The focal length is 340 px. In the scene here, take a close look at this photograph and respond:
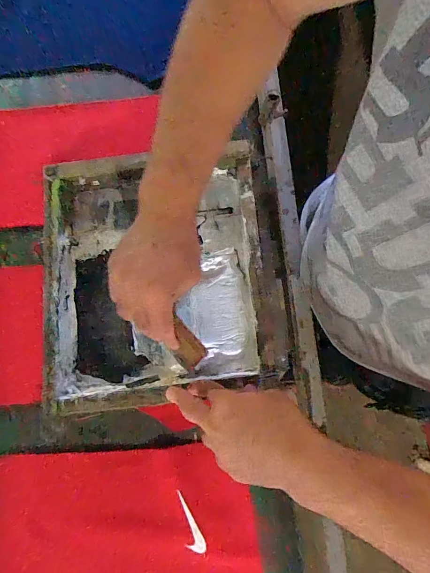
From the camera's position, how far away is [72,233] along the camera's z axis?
0.508m

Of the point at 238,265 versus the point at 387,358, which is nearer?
the point at 387,358

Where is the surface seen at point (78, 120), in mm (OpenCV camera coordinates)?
(-215, -261, 533)

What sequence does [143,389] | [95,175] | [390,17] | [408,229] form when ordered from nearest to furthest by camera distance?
[390,17] < [408,229] < [143,389] < [95,175]

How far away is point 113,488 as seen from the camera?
18.42 inches

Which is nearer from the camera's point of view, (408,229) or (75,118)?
(408,229)

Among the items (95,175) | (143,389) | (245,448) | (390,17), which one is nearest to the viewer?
(390,17)

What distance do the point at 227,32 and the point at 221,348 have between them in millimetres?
364

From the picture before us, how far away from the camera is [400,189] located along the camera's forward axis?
25.8 centimetres

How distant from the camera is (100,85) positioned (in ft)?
1.814

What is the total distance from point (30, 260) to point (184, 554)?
46.0cm

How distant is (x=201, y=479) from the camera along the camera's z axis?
48.1 cm

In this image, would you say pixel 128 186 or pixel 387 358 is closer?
pixel 387 358

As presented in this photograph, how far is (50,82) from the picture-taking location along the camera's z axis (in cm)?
55.6

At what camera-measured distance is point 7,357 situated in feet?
1.640

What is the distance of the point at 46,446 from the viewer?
46.9 cm

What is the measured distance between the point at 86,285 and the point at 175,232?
8.84 inches

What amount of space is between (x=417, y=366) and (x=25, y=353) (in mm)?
506

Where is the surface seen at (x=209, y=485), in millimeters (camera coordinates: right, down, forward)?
(-8, 280, 477)

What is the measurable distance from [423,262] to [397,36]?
0.514ft

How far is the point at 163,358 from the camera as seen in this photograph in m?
0.482

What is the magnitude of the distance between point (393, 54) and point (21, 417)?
1.885 feet

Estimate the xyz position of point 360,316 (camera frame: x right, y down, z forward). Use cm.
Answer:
(15.0, 3.1, 34.9)
